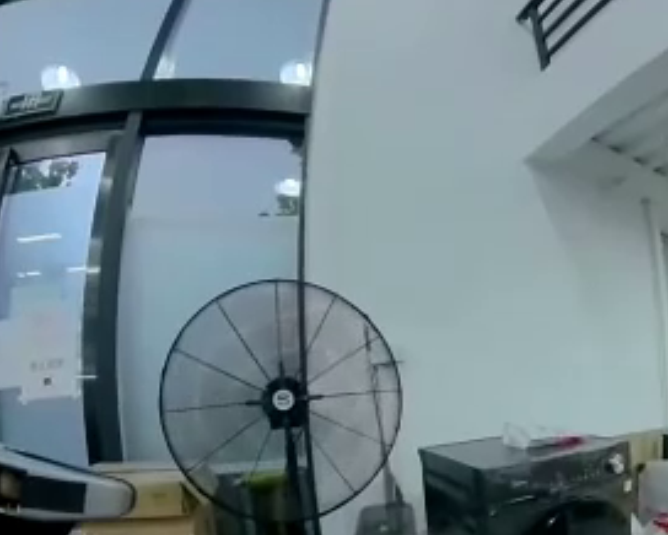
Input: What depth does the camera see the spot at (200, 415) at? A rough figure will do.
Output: approx. 47in
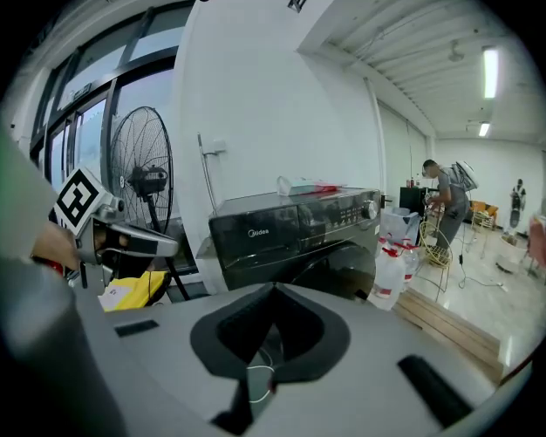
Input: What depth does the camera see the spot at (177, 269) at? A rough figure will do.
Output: approx. 52in
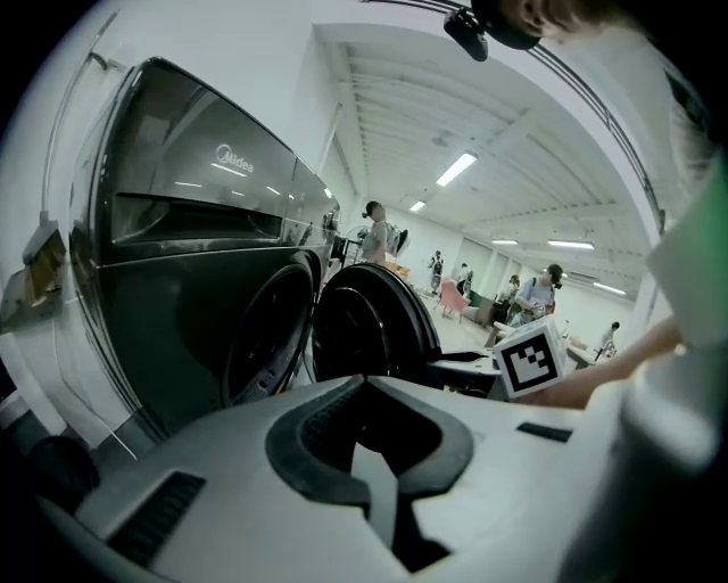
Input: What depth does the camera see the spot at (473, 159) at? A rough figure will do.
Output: approx. 67in
